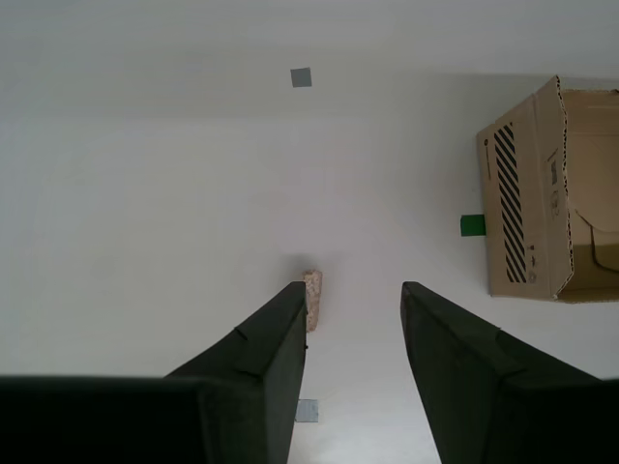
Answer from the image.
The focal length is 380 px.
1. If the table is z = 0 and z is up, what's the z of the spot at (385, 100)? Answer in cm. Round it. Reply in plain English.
Relative to the table, the height of the spot at (385, 100) is 0cm.
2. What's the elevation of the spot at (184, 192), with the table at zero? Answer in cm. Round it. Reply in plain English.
Relative to the table, the height of the spot at (184, 192) is 0cm.
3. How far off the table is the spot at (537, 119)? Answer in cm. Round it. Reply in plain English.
The spot at (537, 119) is 12cm above the table.
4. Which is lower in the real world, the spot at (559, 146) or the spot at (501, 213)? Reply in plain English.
Of the spot at (559, 146) and the spot at (501, 213), the spot at (501, 213) is lower.
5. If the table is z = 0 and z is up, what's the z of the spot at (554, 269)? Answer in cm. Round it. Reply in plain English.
Measured up from the table, the spot at (554, 269) is at 12cm.
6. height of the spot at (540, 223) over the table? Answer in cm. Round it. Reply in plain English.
The spot at (540, 223) is 11cm above the table.
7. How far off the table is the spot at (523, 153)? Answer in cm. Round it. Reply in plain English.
The spot at (523, 153) is 9cm above the table.
